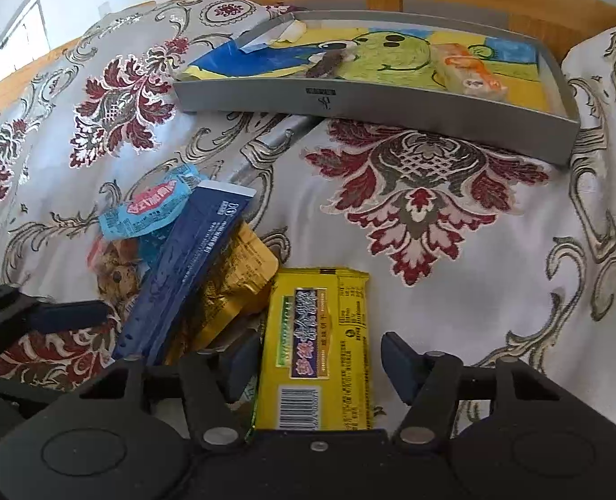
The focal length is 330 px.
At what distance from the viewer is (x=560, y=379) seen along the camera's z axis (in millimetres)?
117

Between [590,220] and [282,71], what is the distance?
1.029 feet

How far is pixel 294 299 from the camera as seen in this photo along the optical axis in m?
0.15

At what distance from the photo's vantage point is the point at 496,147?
0.622 ft

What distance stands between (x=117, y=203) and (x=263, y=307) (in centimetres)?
20.6

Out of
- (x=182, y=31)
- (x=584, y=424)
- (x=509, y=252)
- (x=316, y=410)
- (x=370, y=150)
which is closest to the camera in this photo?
(x=584, y=424)

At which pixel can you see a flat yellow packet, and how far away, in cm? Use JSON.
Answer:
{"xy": [316, 339], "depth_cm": 13.1}

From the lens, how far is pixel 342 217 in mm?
204

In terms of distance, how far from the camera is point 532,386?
66 mm

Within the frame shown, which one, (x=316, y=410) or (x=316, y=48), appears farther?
(x=316, y=48)

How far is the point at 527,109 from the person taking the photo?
16.1 cm

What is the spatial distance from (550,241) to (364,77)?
22.4cm

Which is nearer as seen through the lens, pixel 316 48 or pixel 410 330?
pixel 410 330

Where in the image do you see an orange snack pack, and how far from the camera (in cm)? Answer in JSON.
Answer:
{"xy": [468, 70], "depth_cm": 20.5}

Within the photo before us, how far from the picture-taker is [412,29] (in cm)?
34.7

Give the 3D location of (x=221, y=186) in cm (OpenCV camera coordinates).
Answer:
(-5.8, -4.3, 21.9)

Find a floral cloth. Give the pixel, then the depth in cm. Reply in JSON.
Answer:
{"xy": [428, 183], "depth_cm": 18.5}

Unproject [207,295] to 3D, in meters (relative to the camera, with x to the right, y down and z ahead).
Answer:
(-0.059, 0.026, 0.189)

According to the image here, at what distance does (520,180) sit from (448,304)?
3.57 inches

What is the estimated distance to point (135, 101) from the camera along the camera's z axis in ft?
1.02
